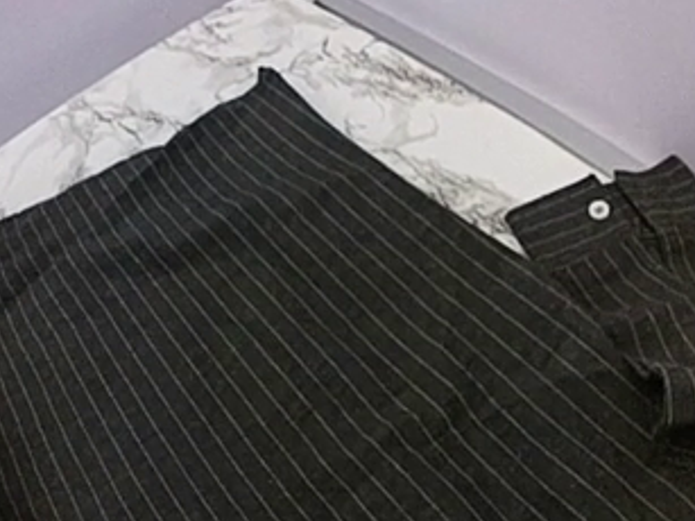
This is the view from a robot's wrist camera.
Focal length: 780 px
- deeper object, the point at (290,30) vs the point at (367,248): The point at (290,30).
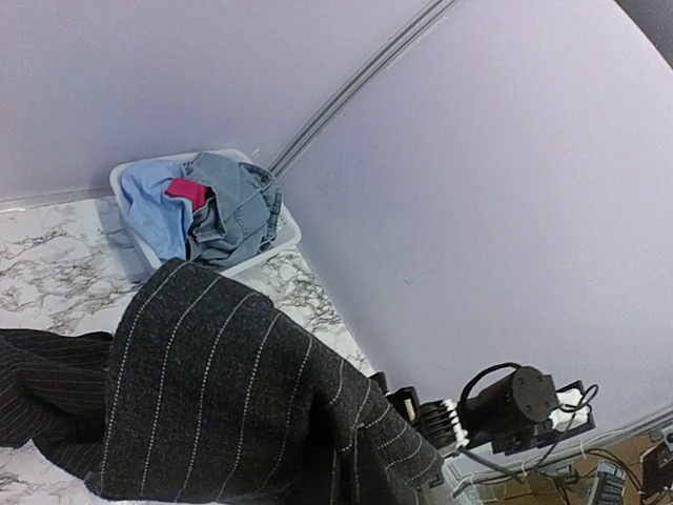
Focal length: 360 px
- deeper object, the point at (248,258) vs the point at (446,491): The point at (446,491).
